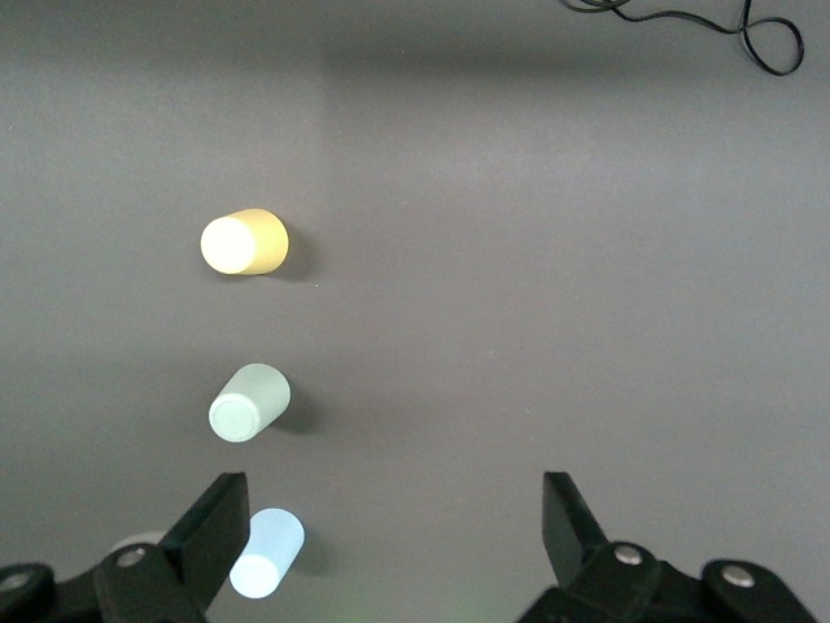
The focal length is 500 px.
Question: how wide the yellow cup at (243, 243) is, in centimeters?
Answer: 6.9 cm

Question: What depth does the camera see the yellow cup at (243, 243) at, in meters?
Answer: 0.499 m

